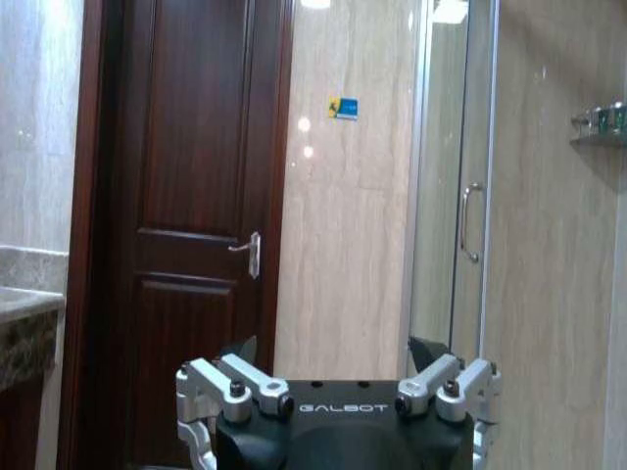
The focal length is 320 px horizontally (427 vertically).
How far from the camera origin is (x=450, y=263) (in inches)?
35.36

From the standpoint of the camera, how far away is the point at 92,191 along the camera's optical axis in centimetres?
125.0

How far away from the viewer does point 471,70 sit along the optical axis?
87.7cm

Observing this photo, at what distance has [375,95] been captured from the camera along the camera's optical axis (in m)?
1.289

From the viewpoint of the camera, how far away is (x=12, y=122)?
4.183ft

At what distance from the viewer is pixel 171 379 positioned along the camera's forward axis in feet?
4.399

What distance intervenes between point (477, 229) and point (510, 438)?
82.0cm

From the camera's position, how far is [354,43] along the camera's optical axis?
4.243 ft

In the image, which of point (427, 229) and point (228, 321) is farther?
point (228, 321)

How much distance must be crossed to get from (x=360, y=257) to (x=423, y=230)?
0.846 ft

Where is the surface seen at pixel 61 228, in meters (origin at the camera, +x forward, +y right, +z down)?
(1.264, -1.023, -0.034)

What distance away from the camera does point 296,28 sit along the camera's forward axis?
1290mm

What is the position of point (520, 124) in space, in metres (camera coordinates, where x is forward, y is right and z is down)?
(1.297, 0.841, -0.355)

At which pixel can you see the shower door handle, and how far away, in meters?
(464, 221), 0.847 meters

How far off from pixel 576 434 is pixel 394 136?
3.760ft

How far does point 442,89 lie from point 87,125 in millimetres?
1380

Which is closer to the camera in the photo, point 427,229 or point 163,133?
point 427,229
